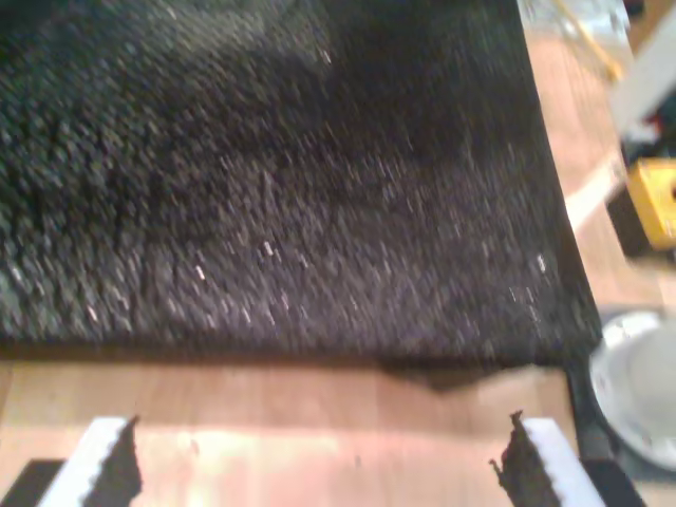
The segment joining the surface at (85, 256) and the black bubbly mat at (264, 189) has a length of five inches.
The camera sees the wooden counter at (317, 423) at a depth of eighteen inches.
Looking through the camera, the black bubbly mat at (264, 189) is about seventeen inches away.
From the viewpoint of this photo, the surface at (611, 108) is twenty-six inches away.
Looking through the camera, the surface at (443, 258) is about seventeen inches away.
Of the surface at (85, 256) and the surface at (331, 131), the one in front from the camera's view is the surface at (85, 256).
